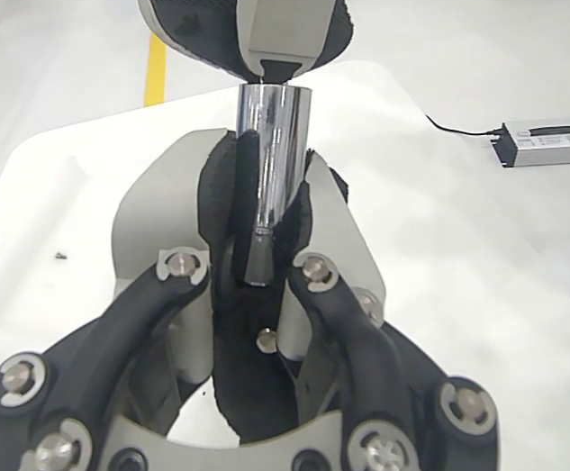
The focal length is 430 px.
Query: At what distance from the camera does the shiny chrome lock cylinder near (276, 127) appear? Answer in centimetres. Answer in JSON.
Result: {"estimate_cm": 10.0}
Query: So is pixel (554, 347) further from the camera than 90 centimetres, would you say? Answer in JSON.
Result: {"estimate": false}
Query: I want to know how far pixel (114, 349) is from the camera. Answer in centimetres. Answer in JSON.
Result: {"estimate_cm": 7.3}
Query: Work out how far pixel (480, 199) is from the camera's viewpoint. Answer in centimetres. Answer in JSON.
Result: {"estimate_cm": 45.9}
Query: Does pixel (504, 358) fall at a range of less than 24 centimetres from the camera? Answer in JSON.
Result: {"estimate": false}
